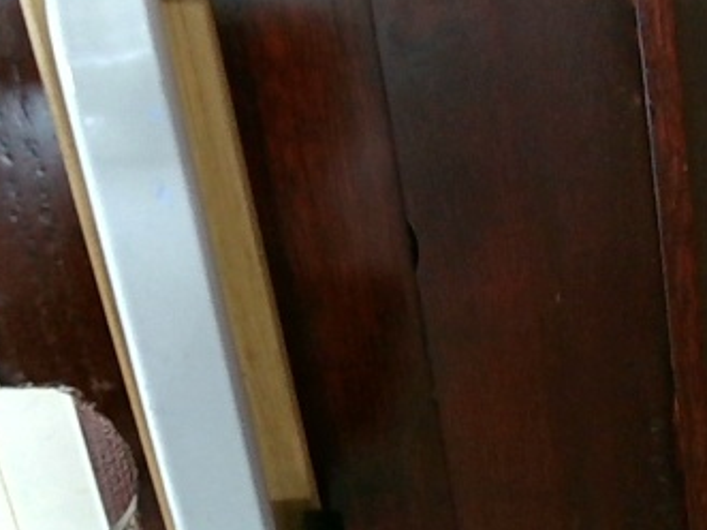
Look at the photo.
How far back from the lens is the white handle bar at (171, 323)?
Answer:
4.5 in
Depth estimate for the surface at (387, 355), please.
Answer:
6.4 in
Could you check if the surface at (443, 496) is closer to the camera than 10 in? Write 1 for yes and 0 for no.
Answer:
1
